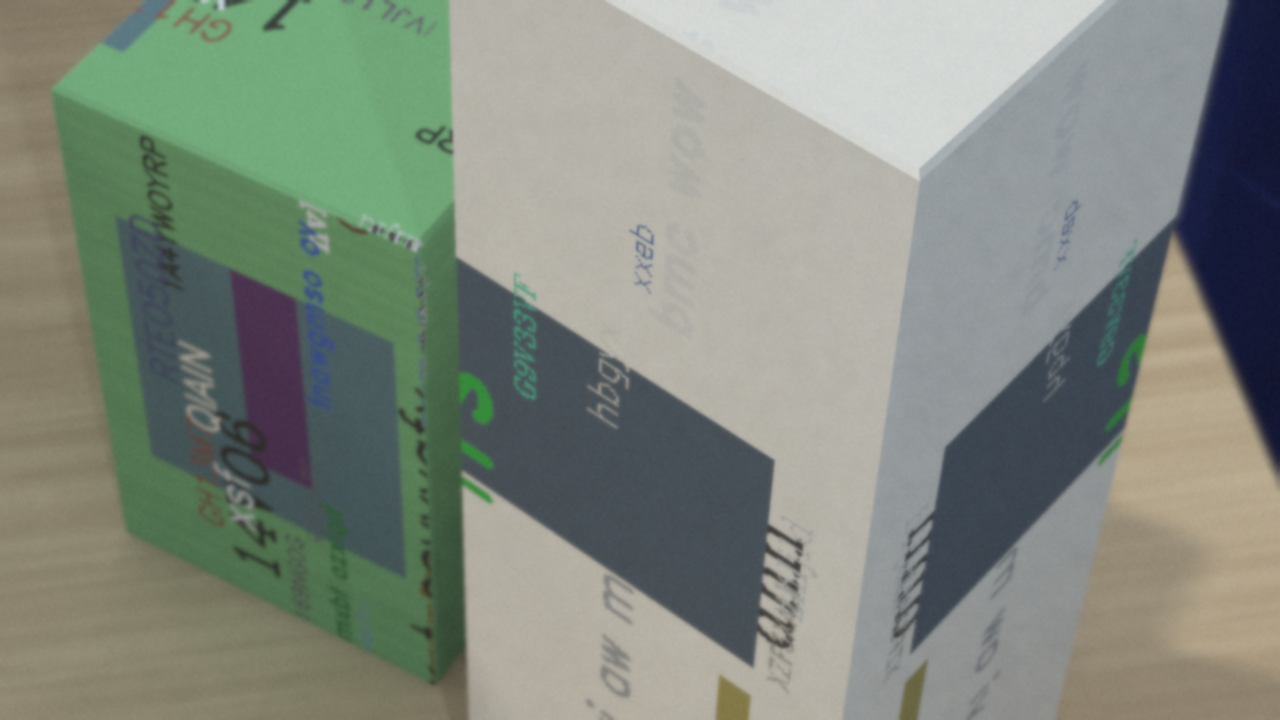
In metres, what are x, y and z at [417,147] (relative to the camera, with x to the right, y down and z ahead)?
(-0.033, -0.032, 0.429)

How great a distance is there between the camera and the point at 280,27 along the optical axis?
0.446 metres

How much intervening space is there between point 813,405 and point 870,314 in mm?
22

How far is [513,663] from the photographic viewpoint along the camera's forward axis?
445 mm

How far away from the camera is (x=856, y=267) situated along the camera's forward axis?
0.329m

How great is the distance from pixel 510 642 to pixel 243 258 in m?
0.072

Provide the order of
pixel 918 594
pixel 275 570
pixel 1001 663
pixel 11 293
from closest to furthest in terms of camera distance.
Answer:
pixel 918 594, pixel 1001 663, pixel 275 570, pixel 11 293

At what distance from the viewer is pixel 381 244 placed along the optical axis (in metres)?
0.419

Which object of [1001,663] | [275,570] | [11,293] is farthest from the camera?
[11,293]

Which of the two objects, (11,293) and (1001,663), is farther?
(11,293)

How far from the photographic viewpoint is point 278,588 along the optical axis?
1.650 ft

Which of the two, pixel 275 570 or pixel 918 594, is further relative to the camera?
pixel 275 570

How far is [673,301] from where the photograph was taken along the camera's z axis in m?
0.358

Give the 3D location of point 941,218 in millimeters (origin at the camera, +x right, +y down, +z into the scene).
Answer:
(34, -16, 324)

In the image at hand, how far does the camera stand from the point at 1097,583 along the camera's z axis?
51.8 cm

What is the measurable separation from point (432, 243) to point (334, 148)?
2.3cm

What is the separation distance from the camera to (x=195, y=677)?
0.498 m

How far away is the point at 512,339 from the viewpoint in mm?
389

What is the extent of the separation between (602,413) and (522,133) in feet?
0.149

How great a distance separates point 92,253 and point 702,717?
5.04 inches

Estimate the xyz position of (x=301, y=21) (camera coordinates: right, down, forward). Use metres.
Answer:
(-0.053, -0.053, 0.447)

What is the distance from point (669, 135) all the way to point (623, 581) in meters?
0.091
